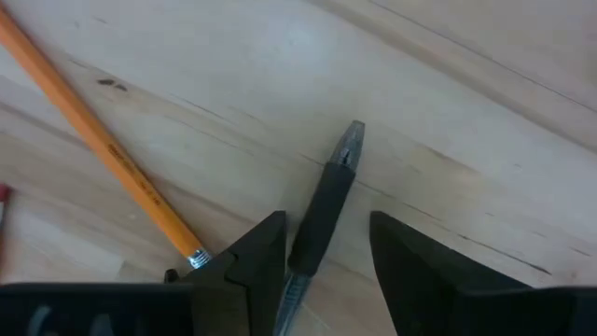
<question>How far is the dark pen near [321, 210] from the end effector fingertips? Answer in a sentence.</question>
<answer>Measured at the fingertips, my distance to the dark pen near [321, 210] is 1.0 cm.</answer>
